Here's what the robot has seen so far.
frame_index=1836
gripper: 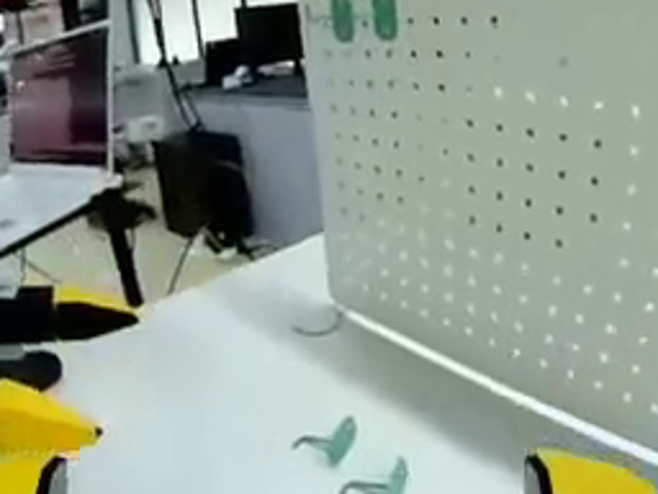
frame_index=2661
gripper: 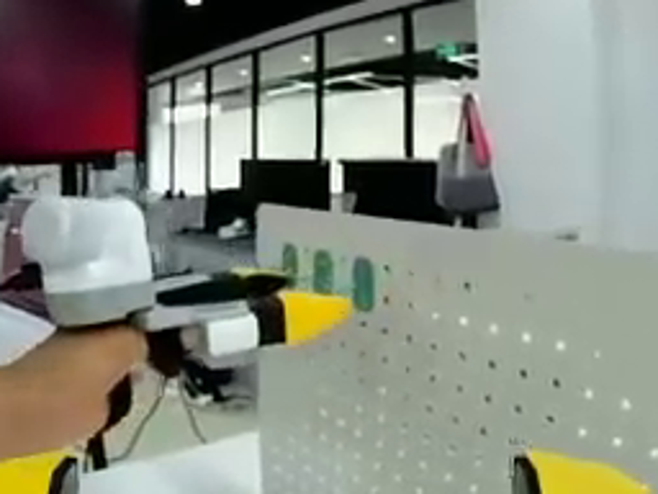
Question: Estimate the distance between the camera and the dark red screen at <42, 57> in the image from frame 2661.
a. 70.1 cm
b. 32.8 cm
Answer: a. 70.1 cm

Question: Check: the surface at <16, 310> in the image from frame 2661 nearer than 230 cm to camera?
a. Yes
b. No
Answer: a. Yes

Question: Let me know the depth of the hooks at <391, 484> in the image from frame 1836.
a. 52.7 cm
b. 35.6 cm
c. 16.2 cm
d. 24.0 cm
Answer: b. 35.6 cm

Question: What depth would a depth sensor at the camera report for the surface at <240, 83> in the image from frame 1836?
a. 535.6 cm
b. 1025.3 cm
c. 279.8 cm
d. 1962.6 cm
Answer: c. 279.8 cm

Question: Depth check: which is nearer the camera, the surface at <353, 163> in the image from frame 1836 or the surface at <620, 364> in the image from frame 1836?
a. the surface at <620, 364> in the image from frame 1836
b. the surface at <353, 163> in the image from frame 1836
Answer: a. the surface at <620, 364> in the image from frame 1836

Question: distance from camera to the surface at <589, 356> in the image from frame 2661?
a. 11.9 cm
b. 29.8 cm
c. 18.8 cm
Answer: b. 29.8 cm

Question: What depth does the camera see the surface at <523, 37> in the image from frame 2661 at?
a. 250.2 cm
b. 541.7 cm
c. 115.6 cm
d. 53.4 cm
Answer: a. 250.2 cm

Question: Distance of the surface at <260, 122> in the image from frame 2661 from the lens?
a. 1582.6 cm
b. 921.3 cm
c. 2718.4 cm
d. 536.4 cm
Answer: d. 536.4 cm

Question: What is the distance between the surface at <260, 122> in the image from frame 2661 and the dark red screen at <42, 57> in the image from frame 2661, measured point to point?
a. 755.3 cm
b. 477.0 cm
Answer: b. 477.0 cm

